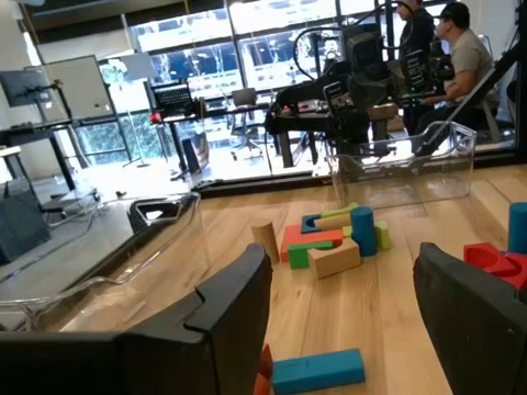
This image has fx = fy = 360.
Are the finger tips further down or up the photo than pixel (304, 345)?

up

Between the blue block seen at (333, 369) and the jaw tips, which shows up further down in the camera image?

the blue block seen at (333, 369)

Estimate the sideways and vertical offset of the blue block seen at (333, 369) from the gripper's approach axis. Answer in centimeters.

right 1 / down 16

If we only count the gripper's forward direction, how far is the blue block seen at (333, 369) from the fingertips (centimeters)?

12

